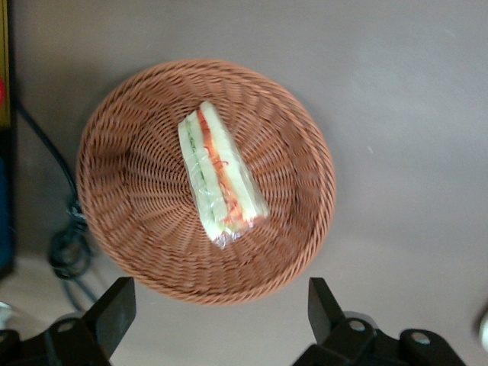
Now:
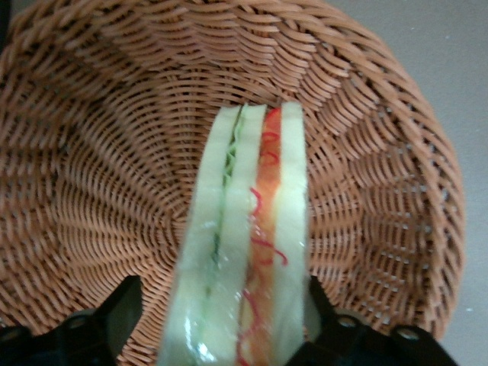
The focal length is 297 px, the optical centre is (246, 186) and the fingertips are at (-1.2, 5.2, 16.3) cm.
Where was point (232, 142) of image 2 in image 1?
[189, 134]
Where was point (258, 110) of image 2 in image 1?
[193, 114]
